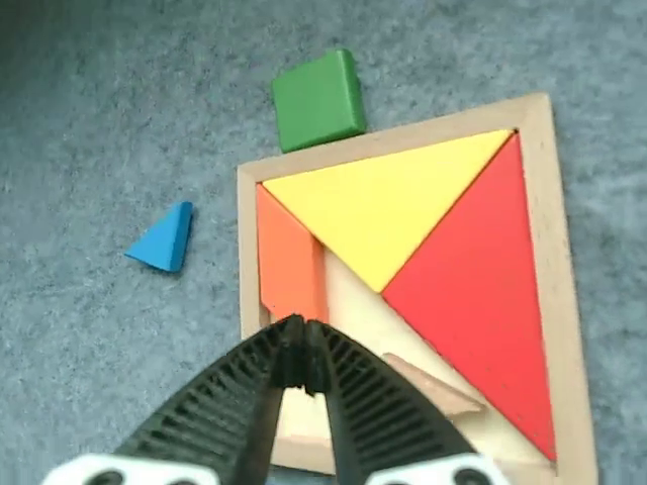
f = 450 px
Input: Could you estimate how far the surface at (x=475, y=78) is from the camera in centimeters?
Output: approx. 15.4 cm
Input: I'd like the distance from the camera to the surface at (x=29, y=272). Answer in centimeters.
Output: approx. 28.5 cm
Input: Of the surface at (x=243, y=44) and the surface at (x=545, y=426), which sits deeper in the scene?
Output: the surface at (x=243, y=44)
